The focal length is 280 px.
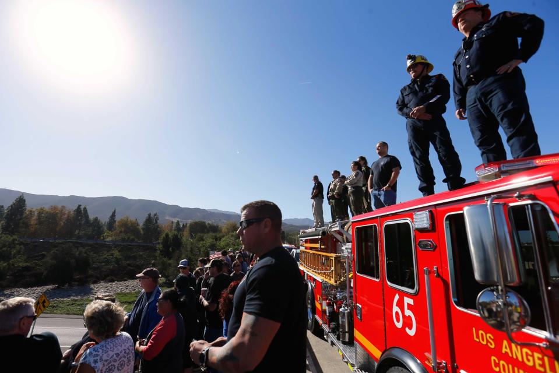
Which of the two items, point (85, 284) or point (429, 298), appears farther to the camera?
point (85, 284)

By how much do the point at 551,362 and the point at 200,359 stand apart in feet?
6.76

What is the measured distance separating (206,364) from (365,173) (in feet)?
24.0

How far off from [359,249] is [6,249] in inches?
3069

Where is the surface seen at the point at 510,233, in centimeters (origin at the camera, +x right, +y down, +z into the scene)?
(126, 25, 150)

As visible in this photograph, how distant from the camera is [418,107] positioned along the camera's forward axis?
4.07 metres

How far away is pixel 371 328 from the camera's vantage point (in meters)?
3.65

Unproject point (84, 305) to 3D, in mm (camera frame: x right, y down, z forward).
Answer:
(-19225, 11736, 27297)

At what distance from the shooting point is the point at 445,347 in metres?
2.40

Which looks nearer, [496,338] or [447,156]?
[496,338]

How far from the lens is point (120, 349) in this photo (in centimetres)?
263

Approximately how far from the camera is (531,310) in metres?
2.01

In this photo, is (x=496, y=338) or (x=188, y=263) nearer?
(x=496, y=338)

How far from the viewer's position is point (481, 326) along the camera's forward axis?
209 centimetres

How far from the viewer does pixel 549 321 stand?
1618 mm

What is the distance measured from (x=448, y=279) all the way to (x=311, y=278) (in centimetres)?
580

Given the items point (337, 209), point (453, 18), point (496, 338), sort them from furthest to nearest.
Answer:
point (337, 209) → point (453, 18) → point (496, 338)

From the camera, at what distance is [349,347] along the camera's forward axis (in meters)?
4.88

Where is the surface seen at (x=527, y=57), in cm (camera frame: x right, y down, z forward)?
(248, -129, 278)

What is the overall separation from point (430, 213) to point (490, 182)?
680mm

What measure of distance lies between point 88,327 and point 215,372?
1.76 meters

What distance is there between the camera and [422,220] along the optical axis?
2.80m

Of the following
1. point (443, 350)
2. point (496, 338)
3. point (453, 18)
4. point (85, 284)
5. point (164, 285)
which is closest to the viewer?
point (496, 338)
